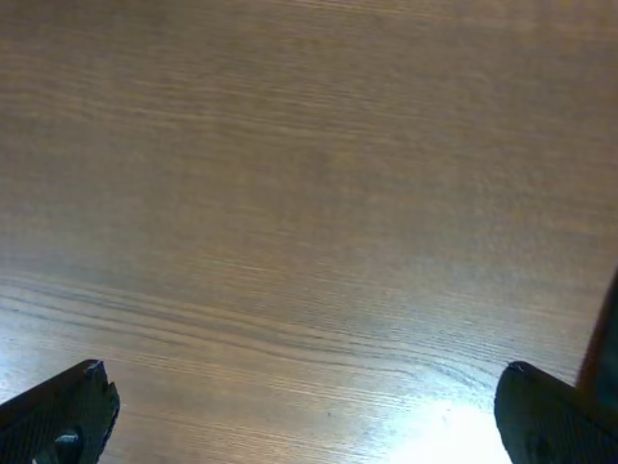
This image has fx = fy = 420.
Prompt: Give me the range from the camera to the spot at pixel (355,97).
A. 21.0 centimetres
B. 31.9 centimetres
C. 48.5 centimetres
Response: B

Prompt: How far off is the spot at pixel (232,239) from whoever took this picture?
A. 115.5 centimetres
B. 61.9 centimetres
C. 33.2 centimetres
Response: C

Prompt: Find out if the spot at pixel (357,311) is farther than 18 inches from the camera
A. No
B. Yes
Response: A

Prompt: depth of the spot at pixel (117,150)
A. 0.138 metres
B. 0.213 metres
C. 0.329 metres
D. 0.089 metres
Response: C

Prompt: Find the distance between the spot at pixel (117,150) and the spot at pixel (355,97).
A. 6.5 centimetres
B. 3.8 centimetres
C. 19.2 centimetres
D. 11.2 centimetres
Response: C

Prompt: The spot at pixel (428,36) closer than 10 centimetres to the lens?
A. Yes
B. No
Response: B

